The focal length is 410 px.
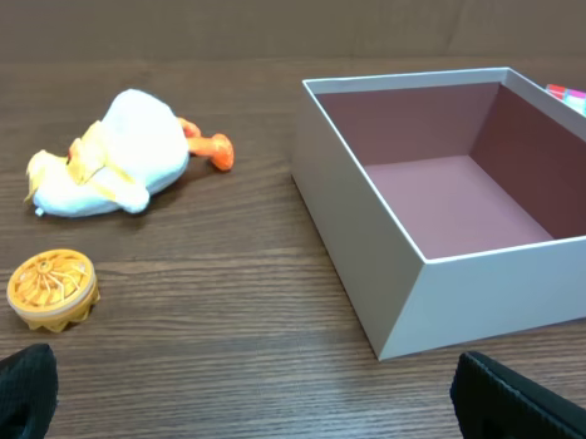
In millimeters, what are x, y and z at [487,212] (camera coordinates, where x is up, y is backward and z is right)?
(6, -365, 166)

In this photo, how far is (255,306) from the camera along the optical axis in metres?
0.27

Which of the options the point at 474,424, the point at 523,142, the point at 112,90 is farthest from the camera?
the point at 112,90

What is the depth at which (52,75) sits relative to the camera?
49.2 centimetres

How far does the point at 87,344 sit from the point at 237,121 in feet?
0.93

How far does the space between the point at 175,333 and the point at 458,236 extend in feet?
0.76

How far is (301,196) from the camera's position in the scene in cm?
35.4

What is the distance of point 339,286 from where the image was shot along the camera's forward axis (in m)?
0.29

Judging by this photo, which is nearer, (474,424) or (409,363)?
(474,424)

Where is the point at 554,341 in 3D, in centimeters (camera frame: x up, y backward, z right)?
(-7.9, -27.6, 16.8)

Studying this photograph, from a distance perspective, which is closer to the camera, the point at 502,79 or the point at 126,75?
the point at 502,79

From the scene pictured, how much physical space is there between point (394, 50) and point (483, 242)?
1.264ft

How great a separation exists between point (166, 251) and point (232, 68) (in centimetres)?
33.8

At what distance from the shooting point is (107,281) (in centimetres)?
27.3

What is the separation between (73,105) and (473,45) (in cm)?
56.9

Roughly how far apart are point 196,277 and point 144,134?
0.377 feet

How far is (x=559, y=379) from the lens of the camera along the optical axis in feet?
0.84

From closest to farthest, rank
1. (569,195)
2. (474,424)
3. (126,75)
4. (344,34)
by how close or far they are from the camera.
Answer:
(474,424) < (569,195) < (126,75) < (344,34)

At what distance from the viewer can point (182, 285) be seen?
0.28 m

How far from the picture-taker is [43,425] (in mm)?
85

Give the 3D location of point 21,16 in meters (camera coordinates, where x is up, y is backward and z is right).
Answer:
(0.255, -0.481, -0.341)

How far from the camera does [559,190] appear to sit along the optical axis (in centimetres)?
33.4

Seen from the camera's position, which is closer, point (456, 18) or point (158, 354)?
point (158, 354)
